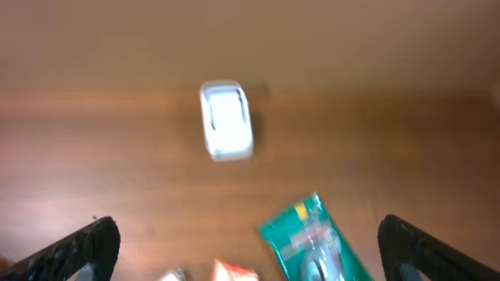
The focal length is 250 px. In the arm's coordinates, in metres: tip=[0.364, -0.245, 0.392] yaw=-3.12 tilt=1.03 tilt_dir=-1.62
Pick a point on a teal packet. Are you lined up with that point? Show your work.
Teal packet: at (302, 235)
Where the gripper would land if lowered vertically: below the image
Error right in the image ≈ 0.140 m
Error up in the image ≈ 0.081 m
Image right, in the arm's axes = (cos(yaw), sin(yaw)) = (cos(-3.12), sin(-3.12)) = (-1.000, -0.022)
Image up, in the arm's axes = (-sin(yaw), cos(yaw)) = (0.022, -1.000)
Move = error right · image right + error up · image up = 0.140 · (-1.000, -0.022) + 0.081 · (0.022, -1.000) = (-0.138, -0.084) m
Goal = tip + move = (0.364, -0.245) + (-0.138, -0.084) = (0.226, -0.329) m
Distance to move = √((-0.138)² + (-0.084)²) = 0.162 m
Lined up (within 0.02 m)? 0.162 ≥ 0.02, so no
